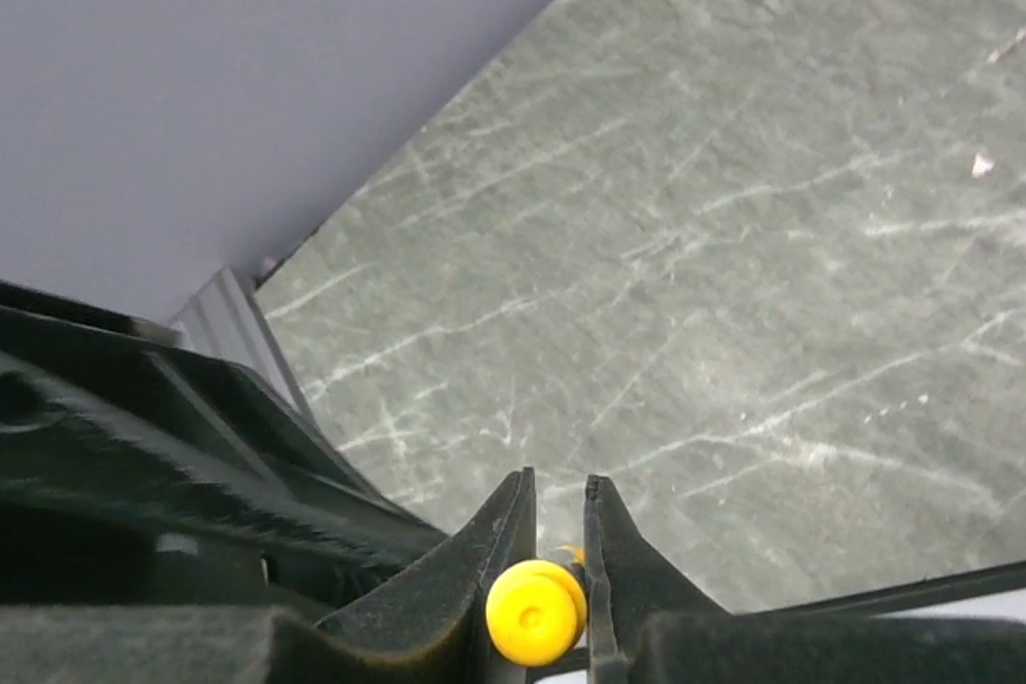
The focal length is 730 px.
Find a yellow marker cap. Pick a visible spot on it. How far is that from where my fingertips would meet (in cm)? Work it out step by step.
Where the fingertips would meet: at (559, 489), depth ≈ 14.9 cm
Yellow marker cap: at (537, 611), depth ≈ 8.5 cm
Forward = object depth - fingertip depth = 8.5 - 14.9 = -6.4 cm
Right of the fingertips ≈ 0.0 cm
Down from the fingertips ≈ 0.6 cm
Straight-line distance = sqrt(forward^2 + right^2 + down^2) = sqrt((-6.4)^2 + 0.0^2 + 0.6^2) = 6.4 cm
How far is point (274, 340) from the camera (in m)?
0.582
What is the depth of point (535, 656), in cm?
8.5
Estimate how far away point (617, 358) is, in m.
0.457
